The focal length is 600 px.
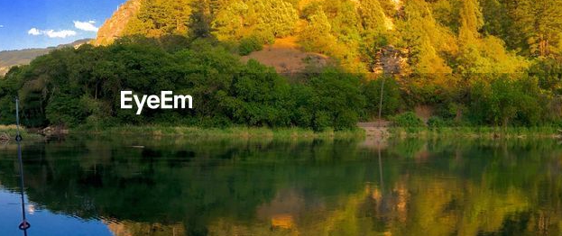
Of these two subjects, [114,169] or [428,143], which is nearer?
[114,169]

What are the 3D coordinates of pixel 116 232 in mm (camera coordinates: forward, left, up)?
(15902, 4360, -3039)

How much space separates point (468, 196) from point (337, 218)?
6998mm

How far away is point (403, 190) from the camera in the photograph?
2390 centimetres

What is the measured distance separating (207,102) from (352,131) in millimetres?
17611

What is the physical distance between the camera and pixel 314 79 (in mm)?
75174

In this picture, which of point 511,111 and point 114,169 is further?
point 511,111

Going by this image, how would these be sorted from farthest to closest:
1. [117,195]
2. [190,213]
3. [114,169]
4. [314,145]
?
[314,145]
[114,169]
[117,195]
[190,213]

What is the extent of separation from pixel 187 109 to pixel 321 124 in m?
16.2

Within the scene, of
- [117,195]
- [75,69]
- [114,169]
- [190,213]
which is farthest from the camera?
[75,69]

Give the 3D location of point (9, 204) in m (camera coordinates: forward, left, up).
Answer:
(20.48, 9.31, -2.97)

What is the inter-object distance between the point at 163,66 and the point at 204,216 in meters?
54.3

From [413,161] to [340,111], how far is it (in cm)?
3615

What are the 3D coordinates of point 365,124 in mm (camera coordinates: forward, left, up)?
(76537, -10797, -821)

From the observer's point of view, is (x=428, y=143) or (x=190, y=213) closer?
(x=190, y=213)

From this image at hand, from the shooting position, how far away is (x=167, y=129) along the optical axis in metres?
65.5

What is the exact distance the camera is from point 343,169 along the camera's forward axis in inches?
1255

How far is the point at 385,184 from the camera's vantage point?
25.8 m

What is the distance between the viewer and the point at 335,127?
238 feet

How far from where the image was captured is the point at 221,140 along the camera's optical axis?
2258 inches

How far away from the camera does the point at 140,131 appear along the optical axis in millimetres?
65879

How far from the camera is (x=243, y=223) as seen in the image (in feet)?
55.9

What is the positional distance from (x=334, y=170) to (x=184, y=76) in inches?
1683
